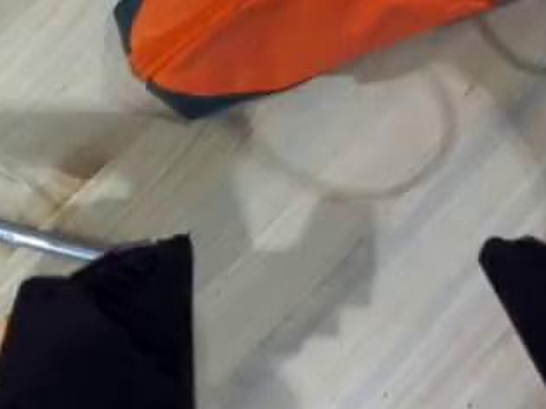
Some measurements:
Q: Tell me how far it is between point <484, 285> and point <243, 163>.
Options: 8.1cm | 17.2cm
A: 17.2cm
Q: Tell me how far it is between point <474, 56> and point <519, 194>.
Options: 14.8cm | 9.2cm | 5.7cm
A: 9.2cm
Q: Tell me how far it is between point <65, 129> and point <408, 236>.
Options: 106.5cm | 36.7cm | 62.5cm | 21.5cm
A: 21.5cm
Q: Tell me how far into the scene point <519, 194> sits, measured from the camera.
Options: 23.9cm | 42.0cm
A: 42.0cm
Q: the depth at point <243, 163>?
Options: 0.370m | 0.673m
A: 0.370m
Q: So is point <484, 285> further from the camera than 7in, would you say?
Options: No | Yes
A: Yes
